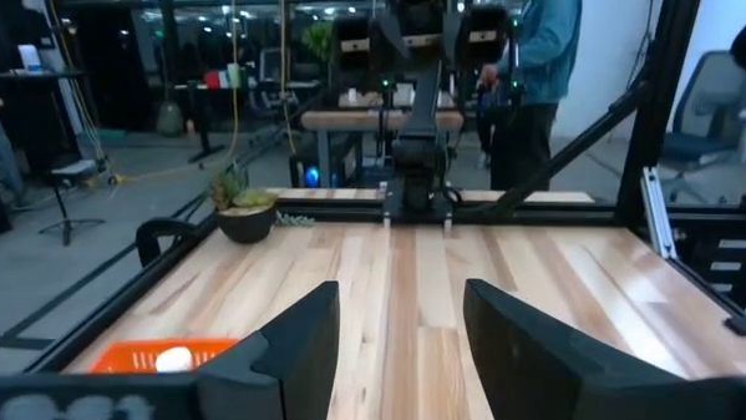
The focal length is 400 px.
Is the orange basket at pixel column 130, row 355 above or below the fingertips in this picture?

below

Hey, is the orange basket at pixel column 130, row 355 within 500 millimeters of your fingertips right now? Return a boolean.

true

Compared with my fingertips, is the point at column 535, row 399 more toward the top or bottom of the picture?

bottom

